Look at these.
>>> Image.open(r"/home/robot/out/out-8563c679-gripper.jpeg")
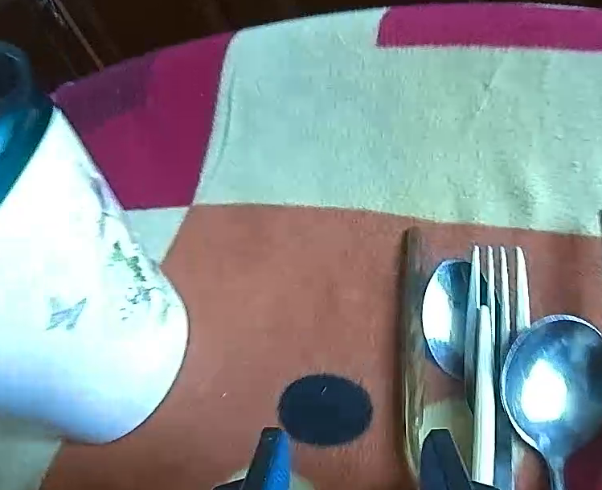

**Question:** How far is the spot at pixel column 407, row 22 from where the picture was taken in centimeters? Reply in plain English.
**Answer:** The spot at pixel column 407, row 22 sits 22 centimeters from the camera.

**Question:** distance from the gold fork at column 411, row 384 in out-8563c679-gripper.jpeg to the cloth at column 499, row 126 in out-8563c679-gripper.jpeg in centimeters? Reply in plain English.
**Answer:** Taking depth into account, the gold fork at column 411, row 384 in out-8563c679-gripper.jpeg and the cloth at column 499, row 126 in out-8563c679-gripper.jpeg are 11 centimeters apart.

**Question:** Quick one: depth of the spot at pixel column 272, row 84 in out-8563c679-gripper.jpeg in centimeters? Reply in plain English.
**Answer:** From the lens, the spot at pixel column 272, row 84 in out-8563c679-gripper.jpeg is about 26 centimeters away.

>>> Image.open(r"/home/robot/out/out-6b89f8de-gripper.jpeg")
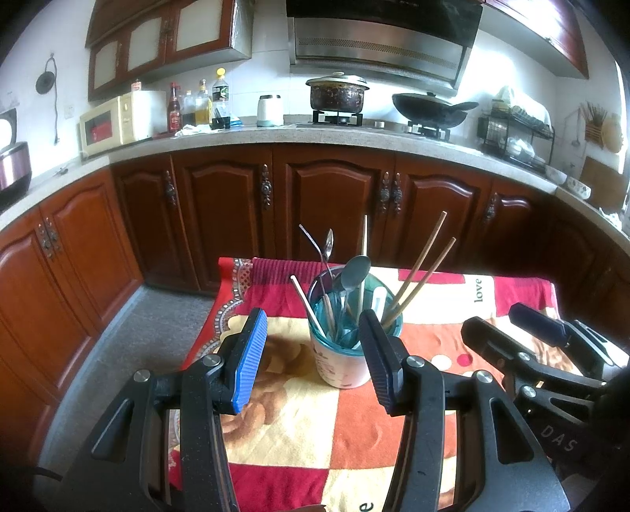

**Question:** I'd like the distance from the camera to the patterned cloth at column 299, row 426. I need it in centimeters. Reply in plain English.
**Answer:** The patterned cloth at column 299, row 426 appears at a camera distance of 27 centimeters.

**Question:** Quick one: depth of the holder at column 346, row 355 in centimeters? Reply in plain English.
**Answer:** From where the picture was taken, the holder at column 346, row 355 is about 24 centimeters away.

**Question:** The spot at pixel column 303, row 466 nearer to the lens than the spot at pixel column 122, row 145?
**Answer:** Yes.

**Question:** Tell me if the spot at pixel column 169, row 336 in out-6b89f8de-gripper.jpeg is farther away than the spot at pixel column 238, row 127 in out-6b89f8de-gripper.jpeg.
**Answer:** Yes.

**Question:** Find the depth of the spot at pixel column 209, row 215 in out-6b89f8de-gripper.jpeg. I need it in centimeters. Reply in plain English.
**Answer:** The camera is separated from the spot at pixel column 209, row 215 in out-6b89f8de-gripper.jpeg by 87 centimeters.

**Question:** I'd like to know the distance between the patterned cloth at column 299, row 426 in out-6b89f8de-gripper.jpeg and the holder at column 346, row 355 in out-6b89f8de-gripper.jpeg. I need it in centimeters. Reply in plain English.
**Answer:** The Euclidean distance from the patterned cloth at column 299, row 426 in out-6b89f8de-gripper.jpeg to the holder at column 346, row 355 in out-6b89f8de-gripper.jpeg measures 13 centimeters.

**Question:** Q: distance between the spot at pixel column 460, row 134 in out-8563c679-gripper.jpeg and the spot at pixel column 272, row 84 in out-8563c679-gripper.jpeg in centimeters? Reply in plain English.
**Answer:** distance from the spot at pixel column 460, row 134 in out-8563c679-gripper.jpeg to the spot at pixel column 272, row 84 in out-8563c679-gripper.jpeg is roughly 10 centimeters

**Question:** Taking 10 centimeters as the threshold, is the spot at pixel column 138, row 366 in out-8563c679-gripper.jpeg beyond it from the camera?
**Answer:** Yes.

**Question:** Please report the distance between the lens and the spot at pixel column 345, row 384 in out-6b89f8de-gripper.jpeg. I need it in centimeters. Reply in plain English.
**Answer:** The camera sees the spot at pixel column 345, row 384 in out-6b89f8de-gripper.jpeg at a depth of 30 centimeters.

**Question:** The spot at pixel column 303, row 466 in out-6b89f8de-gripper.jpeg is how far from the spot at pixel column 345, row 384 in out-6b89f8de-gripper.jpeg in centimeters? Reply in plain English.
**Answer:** As the crow flies, the spot at pixel column 345, row 384 in out-6b89f8de-gripper.jpeg to the spot at pixel column 303, row 466 in out-6b89f8de-gripper.jpeg is 13 centimeters.

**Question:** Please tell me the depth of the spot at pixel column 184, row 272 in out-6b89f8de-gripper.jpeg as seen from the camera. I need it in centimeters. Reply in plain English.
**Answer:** The distance from the camera to the spot at pixel column 184, row 272 in out-6b89f8de-gripper.jpeg is 105 centimeters.

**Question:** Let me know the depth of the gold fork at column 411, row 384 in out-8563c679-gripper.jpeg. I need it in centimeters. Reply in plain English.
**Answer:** The depth of the gold fork at column 411, row 384 in out-8563c679-gripper.jpeg is 16 centimeters.

